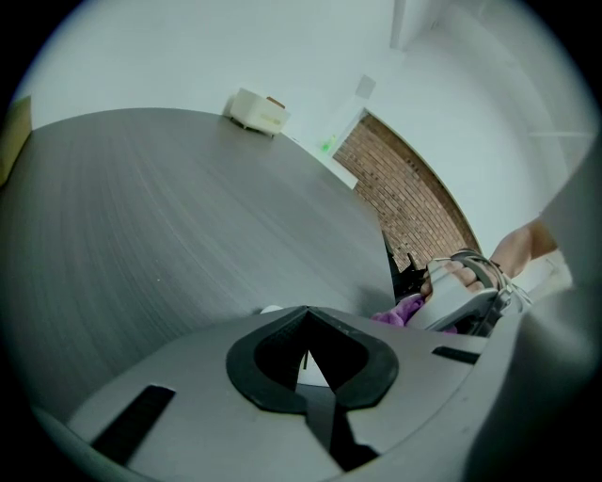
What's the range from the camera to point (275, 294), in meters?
0.127 m
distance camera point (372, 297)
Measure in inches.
8.5 in
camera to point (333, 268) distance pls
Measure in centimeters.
20.3 cm
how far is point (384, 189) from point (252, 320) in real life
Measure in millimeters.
1779 mm
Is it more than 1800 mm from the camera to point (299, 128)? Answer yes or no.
no
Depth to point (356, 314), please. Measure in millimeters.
169 mm
